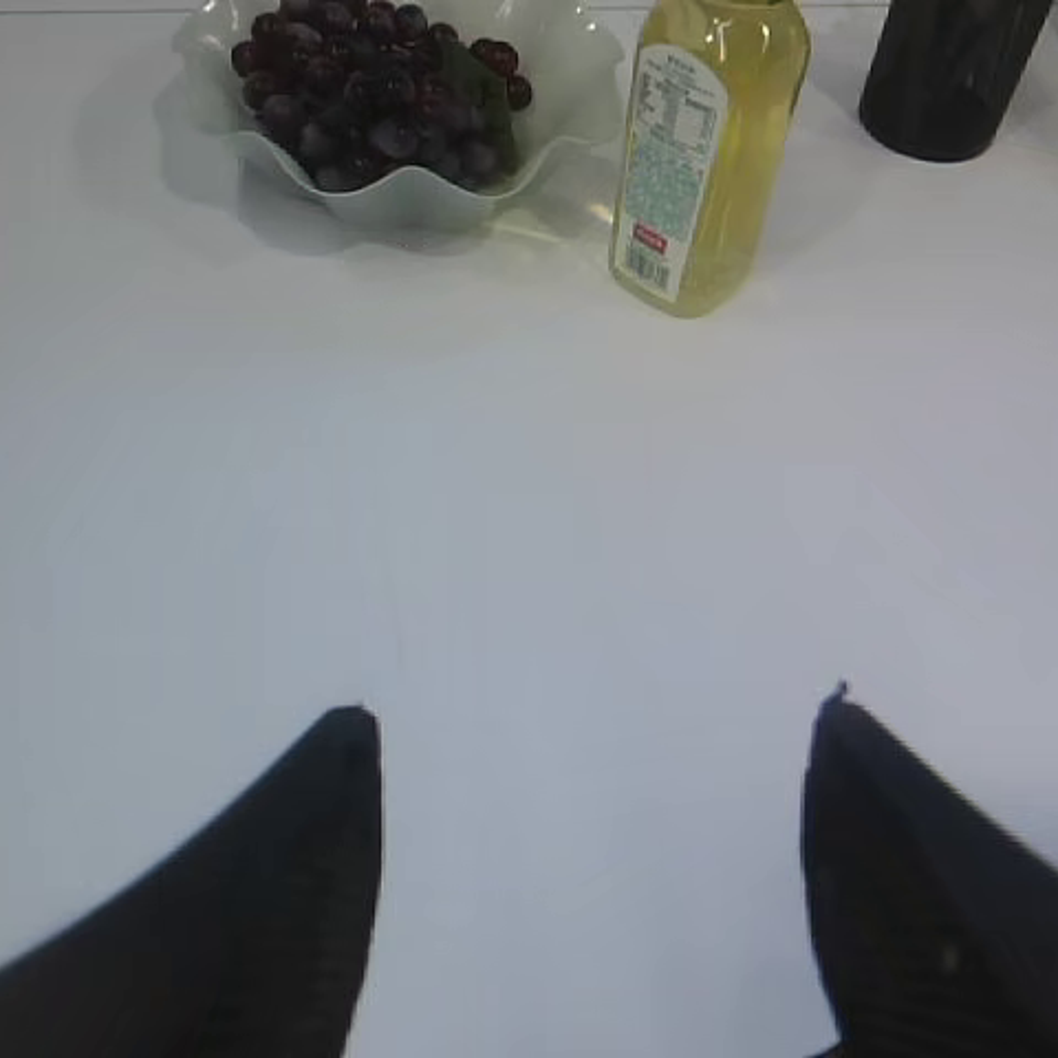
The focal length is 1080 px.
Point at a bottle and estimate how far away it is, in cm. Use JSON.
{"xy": [721, 65], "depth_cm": 41.4}
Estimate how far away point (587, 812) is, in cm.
36.0
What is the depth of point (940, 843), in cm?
8.8
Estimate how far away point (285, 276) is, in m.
0.51
